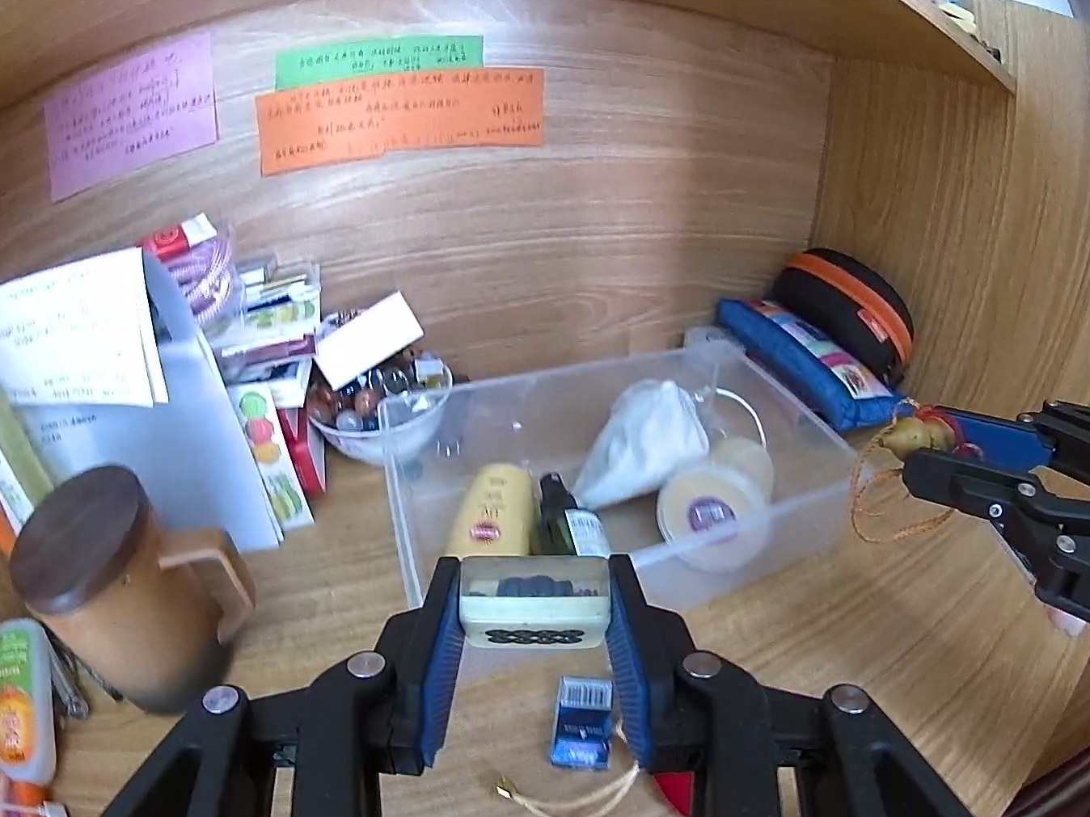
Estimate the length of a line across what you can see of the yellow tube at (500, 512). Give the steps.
Real size ≈ 4.6 cm
Edge pixels: (457, 508), (533, 515)
Size in the image = √((533 - 457)² + (515 - 508)²) = 76 px
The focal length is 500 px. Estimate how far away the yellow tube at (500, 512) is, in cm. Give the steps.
Depth = focal length × real size / size in the image = 500 × 4.6 / 76 = 30.3 cm
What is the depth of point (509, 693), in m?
0.225
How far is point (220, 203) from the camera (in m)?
0.267
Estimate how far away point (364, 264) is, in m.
0.340
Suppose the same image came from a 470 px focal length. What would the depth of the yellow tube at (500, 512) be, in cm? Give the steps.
Depth = focal length × real size / size in the image = 470 × 4.6 / 76 = 28.4 cm
